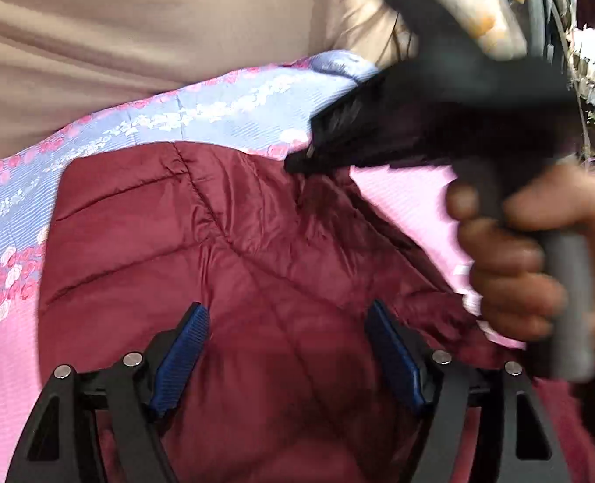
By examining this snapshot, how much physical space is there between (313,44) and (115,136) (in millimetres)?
537

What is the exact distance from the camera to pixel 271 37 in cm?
50.5

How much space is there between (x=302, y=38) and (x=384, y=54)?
0.226 m

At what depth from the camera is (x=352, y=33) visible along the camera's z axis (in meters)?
0.530

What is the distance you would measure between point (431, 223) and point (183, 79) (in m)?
0.559

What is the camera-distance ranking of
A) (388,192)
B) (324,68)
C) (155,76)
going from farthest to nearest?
(324,68) > (155,76) > (388,192)

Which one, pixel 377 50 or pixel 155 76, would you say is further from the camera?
pixel 377 50

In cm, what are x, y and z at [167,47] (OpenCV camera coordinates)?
(-26.3, -39.6, 39.6)

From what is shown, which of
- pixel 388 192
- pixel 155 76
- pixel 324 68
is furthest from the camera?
pixel 324 68

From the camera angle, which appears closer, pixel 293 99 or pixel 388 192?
pixel 388 192

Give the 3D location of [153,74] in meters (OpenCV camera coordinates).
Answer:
(-0.299, -0.351, 0.425)

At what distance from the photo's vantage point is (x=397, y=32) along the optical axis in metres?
0.540

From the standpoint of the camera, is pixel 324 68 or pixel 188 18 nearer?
pixel 188 18

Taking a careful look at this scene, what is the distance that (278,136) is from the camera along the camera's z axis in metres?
0.401

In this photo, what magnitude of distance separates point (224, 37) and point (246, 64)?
9.6 centimetres

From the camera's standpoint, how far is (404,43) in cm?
54.1

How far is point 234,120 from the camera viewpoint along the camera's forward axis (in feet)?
1.365

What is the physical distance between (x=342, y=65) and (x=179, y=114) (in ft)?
1.264

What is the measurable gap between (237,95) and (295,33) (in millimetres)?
263

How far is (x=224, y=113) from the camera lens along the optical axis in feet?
1.399

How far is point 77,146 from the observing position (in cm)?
34.8

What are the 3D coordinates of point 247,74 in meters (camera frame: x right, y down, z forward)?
(-0.111, -0.379, 0.519)

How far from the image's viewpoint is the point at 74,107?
1.180 ft
